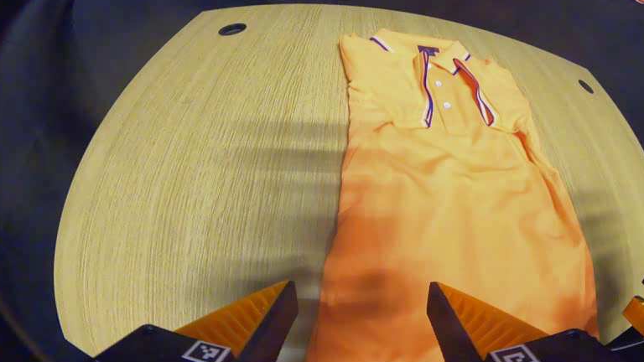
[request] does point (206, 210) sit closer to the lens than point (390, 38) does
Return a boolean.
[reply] True
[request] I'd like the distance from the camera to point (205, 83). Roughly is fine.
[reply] Approximately 14in.
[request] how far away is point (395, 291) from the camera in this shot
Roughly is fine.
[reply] Maybe 8in.
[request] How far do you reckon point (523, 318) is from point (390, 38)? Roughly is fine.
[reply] Around 19in, point to point.
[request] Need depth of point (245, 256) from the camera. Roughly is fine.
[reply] Depth: 9in.
